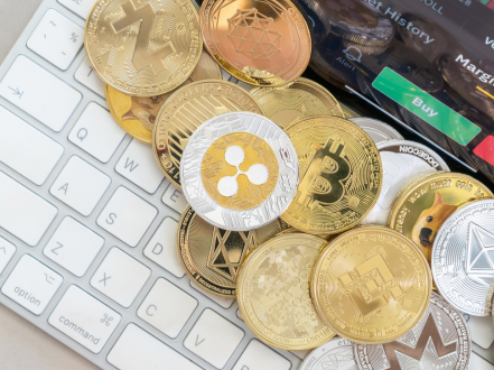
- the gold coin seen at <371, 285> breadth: 3.9 centimeters
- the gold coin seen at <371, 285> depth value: 17.1 centimeters
